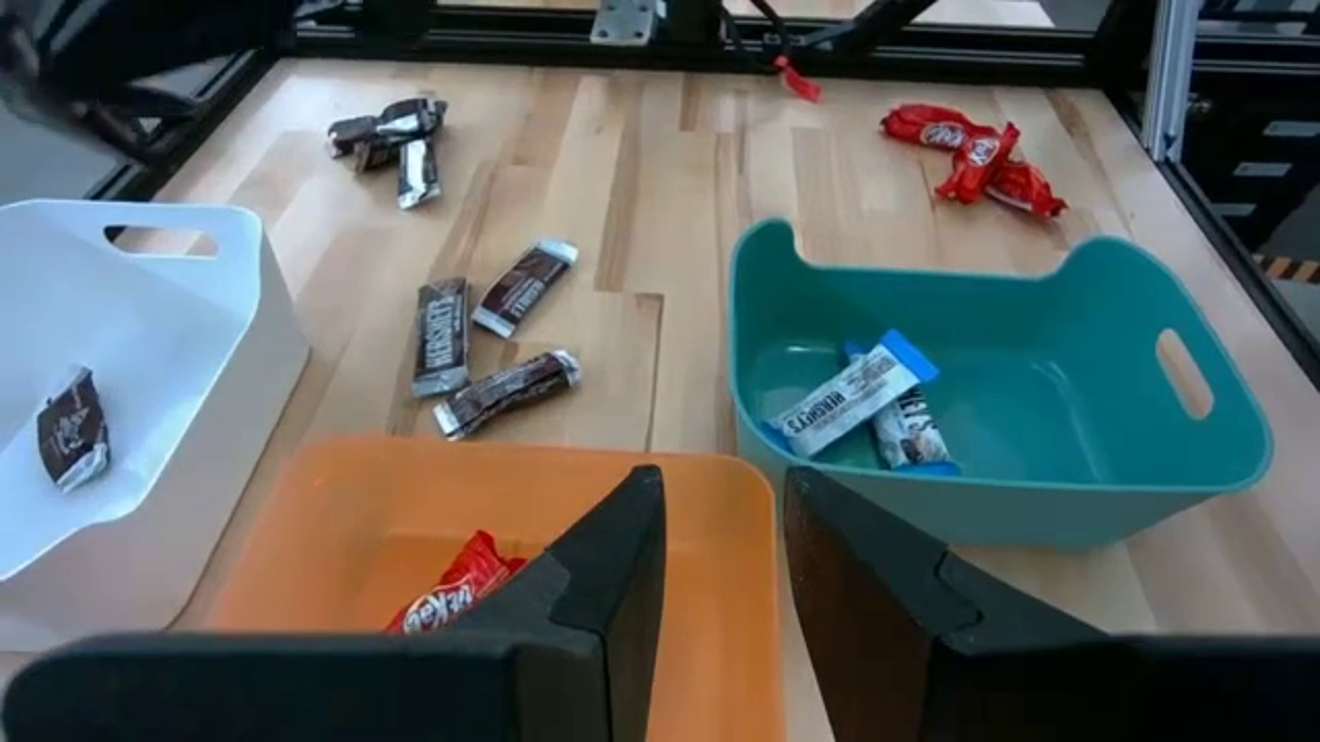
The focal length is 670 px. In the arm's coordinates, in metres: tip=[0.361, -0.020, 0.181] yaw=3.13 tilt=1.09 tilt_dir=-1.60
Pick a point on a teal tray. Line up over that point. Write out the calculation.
Teal tray: pixel (1087, 456)
Going straight down, the gripper lands: below the picture
Offset right in the picture: about 0.202 m
Offset up in the picture: about 0.131 m
Picture right, in the arm's axes = (cos(yaw), sin(yaw)) = (cos(3.13), sin(3.13)) = (-1.000, 0.012)
Picture up, in the arm's axes = (-sin(yaw), cos(yaw)) = (-0.012, -1.000)
Move = offset right * picture right + offset up * picture up = 0.202 * (-1.000, 0.012) + 0.131 * (-0.012, -1.000) = (-0.204, -0.129) m
Target = tip + move = (0.361, -0.020) + (-0.204, -0.129) = (0.157, -0.149) m
Length of the move = sqrt((-0.204)^2 + (-0.129)^2) = 0.241 m
Lined up to begin with (within 0.02 m)? 0.241 >= 0.02, so no
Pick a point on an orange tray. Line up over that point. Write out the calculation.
Orange tray: pixel (382, 501)
Going straight down, the gripper lands: below the picture
Offset right in the picture: about -0.128 m
Offset up in the picture: about 0.094 m
Picture right, in the arm's axes = (cos(yaw), sin(yaw)) = (cos(3.13), sin(3.13)) = (-1.000, 0.012)
Picture up, in the arm's axes = (-sin(yaw), cos(yaw)) = (-0.012, -1.000)
Move = offset right * picture right + offset up * picture up = -0.128 * (-1.000, 0.012) + 0.094 * (-0.012, -1.000) = (0.127, -0.096) m
Target = tip + move = (0.361, -0.020) + (0.127, -0.096) = (0.488, -0.116) m
Length of the move = sqrt(0.127^2 + (-0.096)^2) = 0.159 m
Lined up to begin with (within 0.02 m)? 0.159 >= 0.02, so no
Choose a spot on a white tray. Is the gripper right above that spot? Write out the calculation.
White tray: pixel (176, 322)
Going straight down, the gripper lands: below the picture
Offset right in the picture: about -0.278 m
Offset up in the picture: about 0.212 m
Picture right, in the arm's axes = (cos(yaw), sin(yaw)) = (cos(3.13), sin(3.13)) = (-1.000, 0.012)
Picture up, in the arm's axes = (-sin(yaw), cos(yaw)) = (-0.012, -1.000)
Move = offset right * picture right + offset up * picture up = -0.278 * (-1.000, 0.012) + 0.212 * (-0.012, -1.000) = (0.275, -0.215) m
Target = tip + move = (0.361, -0.020) + (0.275, -0.215) = (0.636, -0.235) m
Length of the move = sqrt(0.275^2 + (-0.215)^2) = 0.349 m
Lined up (within 0.02 m)? 0.349 >= 0.02, so no
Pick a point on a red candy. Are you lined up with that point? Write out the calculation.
Red candy: pixel (982, 153)
Going straight down, the gripper lands: below the picture
Offset right in the picture: about 0.212 m
Offset up in the picture: about 0.361 m
Picture right, in the arm's axes = (cos(yaw), sin(yaw)) = (cos(3.13), sin(3.13)) = (-1.000, 0.012)
Picture up, in the arm's axes = (-sin(yaw), cos(yaw)) = (-0.012, -1.000)
Move = offset right * picture right + offset up * picture up = 0.212 * (-1.000, 0.012) + 0.361 * (-0.012, -1.000) = (-0.216, -0.358) m
Target = tip + move = (0.361, -0.020) + (-0.216, -0.358) = (0.145, -0.378) m
Length of the move = sqrt((-0.216)^2 + (-0.358)^2) = 0.418 m
Lined up (within 0.02 m)? 0.418 >= 0.02, so no
